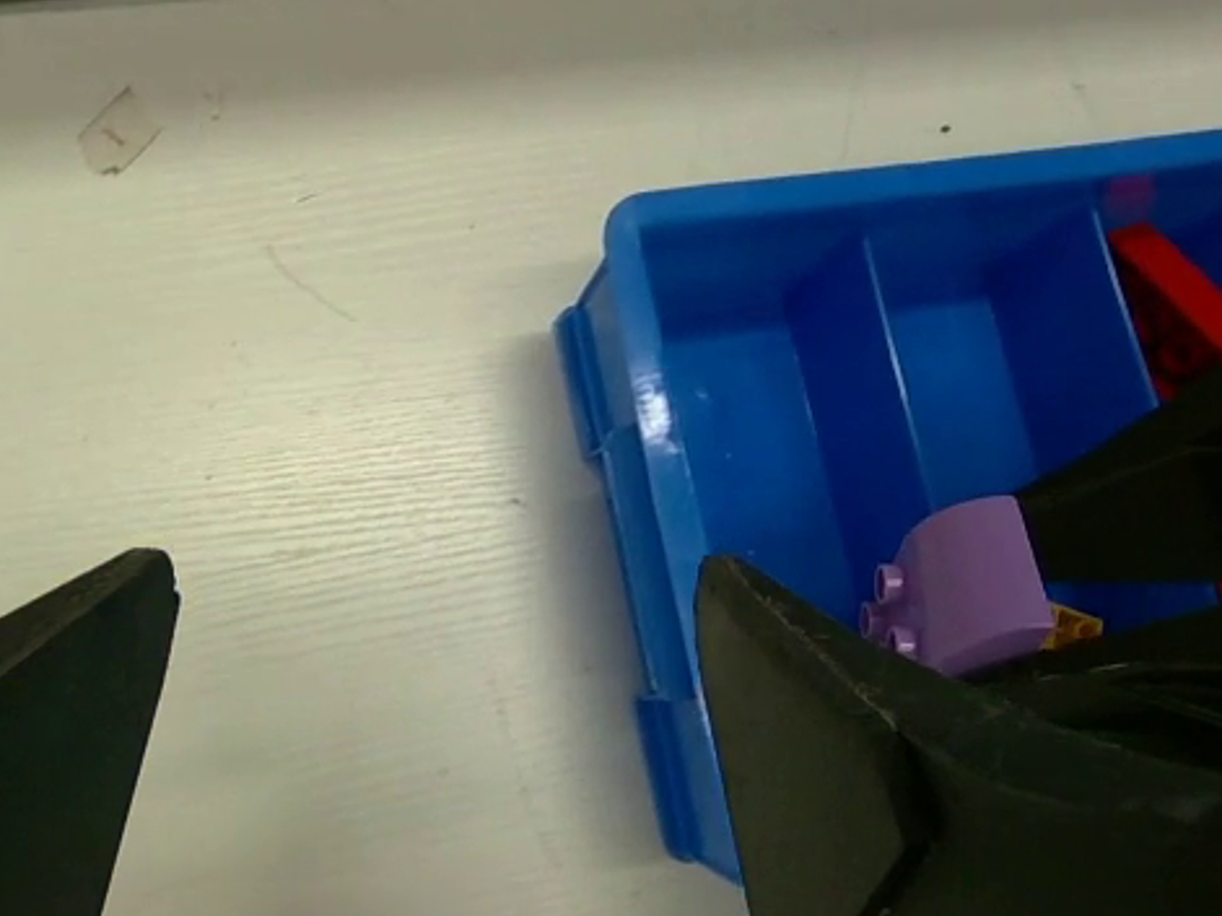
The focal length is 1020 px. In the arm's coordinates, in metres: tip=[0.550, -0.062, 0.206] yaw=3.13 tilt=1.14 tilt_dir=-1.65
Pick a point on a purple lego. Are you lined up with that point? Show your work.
Purple lego: pixel (961, 605)
Spot straight below the gripper: (361, 656)
Offset right in the picture ≈ 0.113 m
Offset up in the picture ≈ 0.002 m
Picture right, in the arm's axes = (cos(yaw), sin(yaw)) = (cos(3.13), sin(3.13)) = (-1.000, 0.012)
Picture up, in the arm's axes = (-sin(yaw), cos(yaw)) = (-0.012, -1.000)
Move = offset right × picture right + offset up × picture up = 0.113 × (-1.000, 0.012) + 0.002 × (-0.012, -1.000) = (-0.113, -0.001) m
Target = tip + move = (0.550, -0.062) + (-0.113, -0.001) = (0.437, -0.063) m
Length of the move = √((-0.113)² + (-0.001)²) = 0.113 m
Lined up (within 0.02 m)? 0.113 ≥ 0.02, so no
